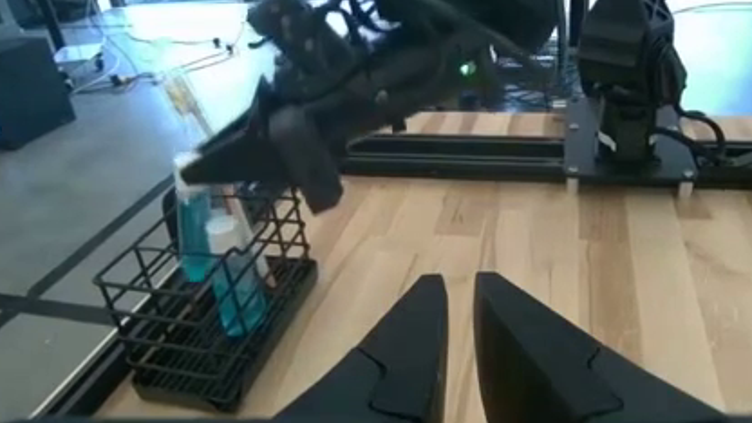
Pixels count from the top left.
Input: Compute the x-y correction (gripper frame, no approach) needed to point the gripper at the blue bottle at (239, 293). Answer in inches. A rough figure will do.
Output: left 5 and down 6
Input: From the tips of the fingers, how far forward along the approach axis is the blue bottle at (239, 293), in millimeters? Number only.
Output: 261
